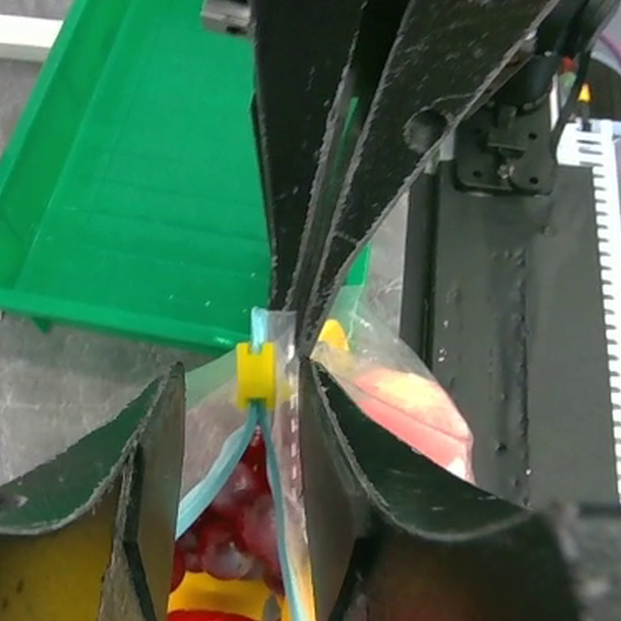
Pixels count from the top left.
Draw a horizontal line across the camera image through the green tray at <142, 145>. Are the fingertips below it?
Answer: yes
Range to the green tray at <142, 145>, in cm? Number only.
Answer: 50
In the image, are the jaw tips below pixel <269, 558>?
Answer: no
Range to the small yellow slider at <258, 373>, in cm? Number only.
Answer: 14
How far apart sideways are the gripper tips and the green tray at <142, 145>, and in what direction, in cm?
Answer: left: 8
